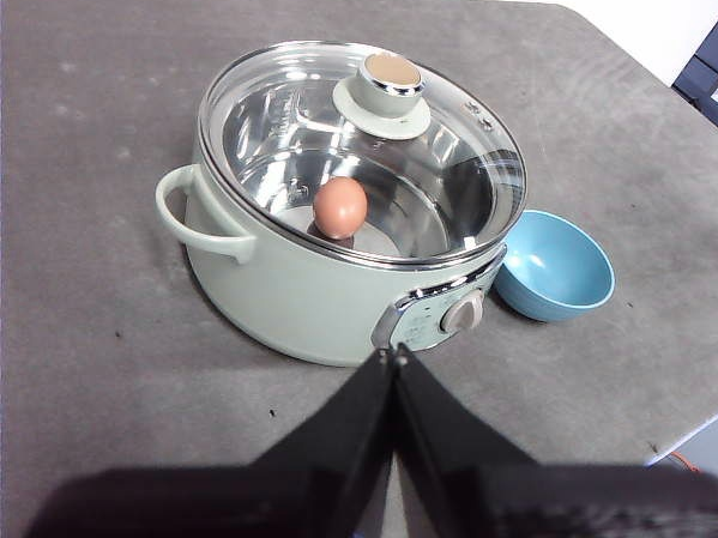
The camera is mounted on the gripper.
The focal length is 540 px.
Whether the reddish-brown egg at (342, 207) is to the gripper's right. no
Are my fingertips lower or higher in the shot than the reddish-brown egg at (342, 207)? lower
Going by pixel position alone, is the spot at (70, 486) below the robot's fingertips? yes
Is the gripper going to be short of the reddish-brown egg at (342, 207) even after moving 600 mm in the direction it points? no
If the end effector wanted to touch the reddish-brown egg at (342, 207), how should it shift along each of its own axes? left by 3.9 cm, down by 4.3 cm, forward by 28.7 cm
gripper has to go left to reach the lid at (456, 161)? no
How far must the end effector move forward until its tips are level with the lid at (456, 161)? 35.6 cm
